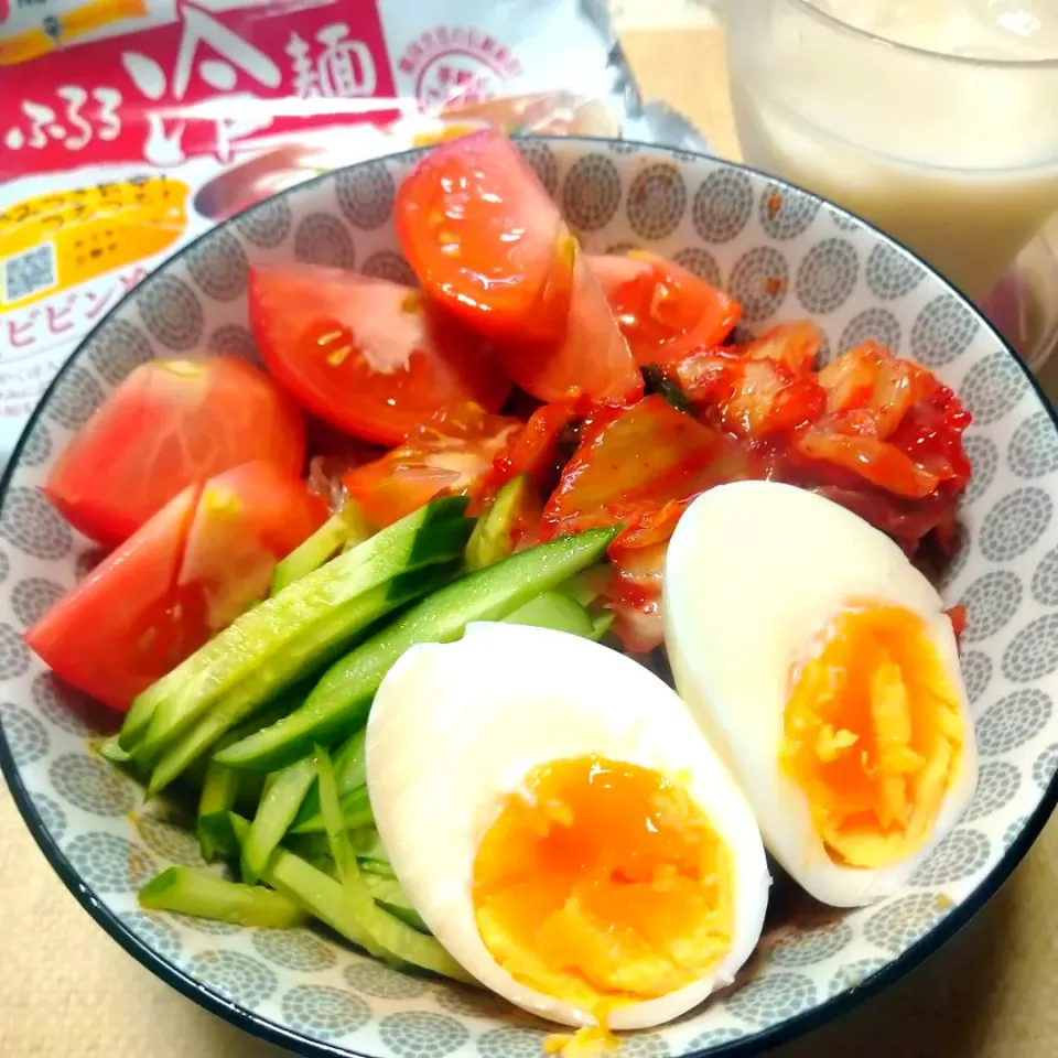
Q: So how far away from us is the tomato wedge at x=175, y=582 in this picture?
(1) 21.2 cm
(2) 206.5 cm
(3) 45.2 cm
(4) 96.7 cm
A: 1
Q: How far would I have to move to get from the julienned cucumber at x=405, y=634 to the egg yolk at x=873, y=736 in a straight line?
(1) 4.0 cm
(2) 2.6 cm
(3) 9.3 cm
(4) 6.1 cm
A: 4
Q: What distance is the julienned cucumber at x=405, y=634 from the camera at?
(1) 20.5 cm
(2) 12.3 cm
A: 1
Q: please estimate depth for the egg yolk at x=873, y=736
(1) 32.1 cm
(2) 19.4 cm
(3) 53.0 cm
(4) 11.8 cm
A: 2
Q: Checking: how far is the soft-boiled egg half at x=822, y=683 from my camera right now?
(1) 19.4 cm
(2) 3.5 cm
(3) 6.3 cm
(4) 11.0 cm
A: 1
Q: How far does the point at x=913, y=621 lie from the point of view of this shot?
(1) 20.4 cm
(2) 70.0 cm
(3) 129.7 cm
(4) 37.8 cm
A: 1
